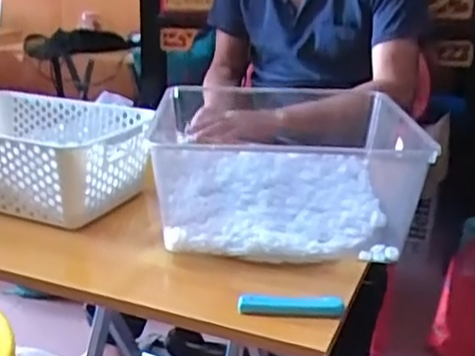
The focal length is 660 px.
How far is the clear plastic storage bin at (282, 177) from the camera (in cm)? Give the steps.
Edges: (149, 141), (441, 150)
Physical size ≈ 35.6 cm
Apparent size = √((441 − 149)² + (150 − 141)²) = 292 px
Depth = focal length × physical size / apparent size = 660 × 35.6 / 292 = 80.5 cm
